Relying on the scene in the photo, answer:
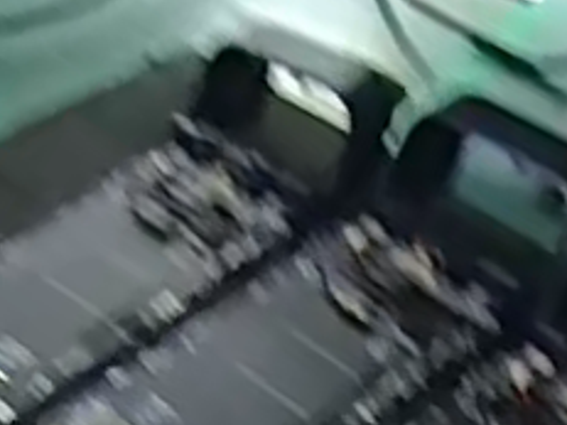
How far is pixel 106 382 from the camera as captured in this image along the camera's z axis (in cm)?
47.1

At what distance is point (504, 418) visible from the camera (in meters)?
0.45

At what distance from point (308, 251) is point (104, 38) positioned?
0.996 feet

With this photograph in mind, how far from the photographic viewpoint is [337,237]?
1.720ft

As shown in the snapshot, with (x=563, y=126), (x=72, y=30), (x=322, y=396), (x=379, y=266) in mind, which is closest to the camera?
(x=322, y=396)

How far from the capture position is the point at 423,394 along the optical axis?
0.46m

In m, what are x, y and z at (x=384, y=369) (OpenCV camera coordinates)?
(0.034, 0.053, 0.472)

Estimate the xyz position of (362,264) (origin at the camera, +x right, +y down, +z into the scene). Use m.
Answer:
(0.029, 0.019, 0.511)

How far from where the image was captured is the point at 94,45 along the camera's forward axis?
78.2cm

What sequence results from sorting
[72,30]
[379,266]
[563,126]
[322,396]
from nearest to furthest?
[322,396] → [379,266] → [563,126] → [72,30]

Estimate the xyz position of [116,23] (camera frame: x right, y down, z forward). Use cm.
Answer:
(-9.1, -10.3, 78.2)

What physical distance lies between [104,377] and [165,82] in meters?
0.22

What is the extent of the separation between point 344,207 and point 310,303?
53mm

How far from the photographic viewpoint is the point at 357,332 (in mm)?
486

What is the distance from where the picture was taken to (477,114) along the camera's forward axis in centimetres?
53.6

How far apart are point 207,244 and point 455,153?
4.36 inches

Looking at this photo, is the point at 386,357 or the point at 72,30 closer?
the point at 386,357

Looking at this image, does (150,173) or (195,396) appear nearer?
(195,396)

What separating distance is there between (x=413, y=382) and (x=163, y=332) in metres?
0.09

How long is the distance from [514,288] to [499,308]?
0.01 meters

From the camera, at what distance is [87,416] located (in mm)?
460

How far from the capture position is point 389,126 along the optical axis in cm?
54.9

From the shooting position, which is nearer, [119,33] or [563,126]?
[563,126]
